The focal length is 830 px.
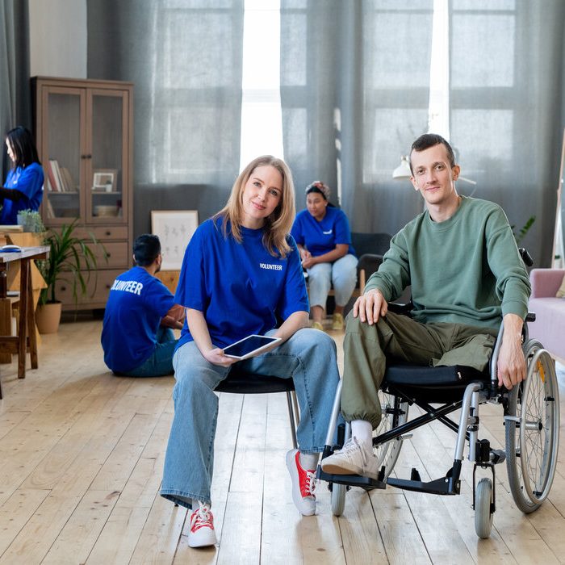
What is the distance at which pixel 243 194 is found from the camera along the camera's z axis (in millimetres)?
2453

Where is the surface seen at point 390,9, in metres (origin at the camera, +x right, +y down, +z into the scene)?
(0.85, -2.16, 6.52)

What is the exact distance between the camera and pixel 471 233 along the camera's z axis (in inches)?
93.2

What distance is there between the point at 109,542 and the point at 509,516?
1.09 meters

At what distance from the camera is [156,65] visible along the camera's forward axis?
6.40 metres

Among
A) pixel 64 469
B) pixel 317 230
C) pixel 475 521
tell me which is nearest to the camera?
pixel 475 521

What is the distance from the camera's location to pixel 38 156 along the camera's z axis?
5.60 m

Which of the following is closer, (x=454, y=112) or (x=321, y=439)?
(x=321, y=439)

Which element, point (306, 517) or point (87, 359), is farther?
point (87, 359)

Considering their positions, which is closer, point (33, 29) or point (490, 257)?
point (490, 257)

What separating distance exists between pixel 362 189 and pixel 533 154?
141 centimetres

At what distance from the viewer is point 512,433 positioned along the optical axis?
2113mm

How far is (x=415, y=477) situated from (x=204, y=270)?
84cm

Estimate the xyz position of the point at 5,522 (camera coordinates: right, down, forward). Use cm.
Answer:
(-73, 63, 218)

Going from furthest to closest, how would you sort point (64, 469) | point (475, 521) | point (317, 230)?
1. point (317, 230)
2. point (64, 469)
3. point (475, 521)

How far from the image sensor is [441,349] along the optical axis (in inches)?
89.8

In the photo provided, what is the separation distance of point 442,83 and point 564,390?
3413mm

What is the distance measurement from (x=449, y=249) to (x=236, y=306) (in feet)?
2.10

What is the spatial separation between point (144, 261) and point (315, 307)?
1997 millimetres

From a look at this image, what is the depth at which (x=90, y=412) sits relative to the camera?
342 centimetres

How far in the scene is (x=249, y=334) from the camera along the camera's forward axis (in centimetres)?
242

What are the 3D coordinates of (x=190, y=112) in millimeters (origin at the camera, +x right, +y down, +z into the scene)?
(-726, -1335, 6488)

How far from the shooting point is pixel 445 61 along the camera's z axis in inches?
261
